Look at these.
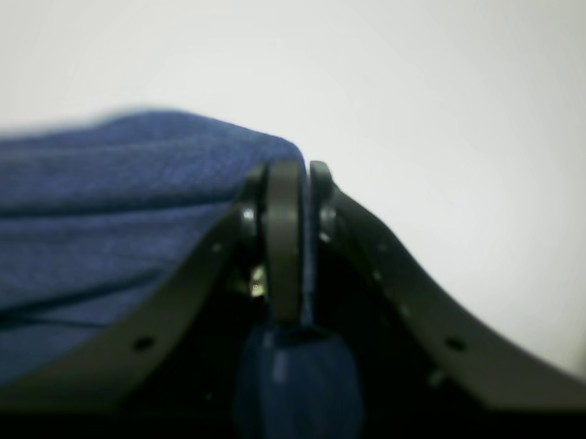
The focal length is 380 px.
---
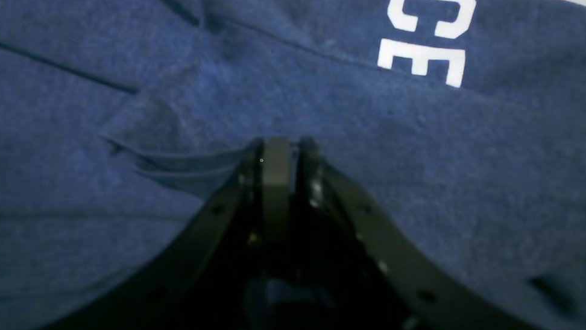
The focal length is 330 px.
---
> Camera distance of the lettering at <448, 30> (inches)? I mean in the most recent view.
5.5 inches
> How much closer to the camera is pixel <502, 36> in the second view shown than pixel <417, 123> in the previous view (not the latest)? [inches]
1.4 inches
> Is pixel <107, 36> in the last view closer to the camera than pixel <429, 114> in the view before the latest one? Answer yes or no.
yes
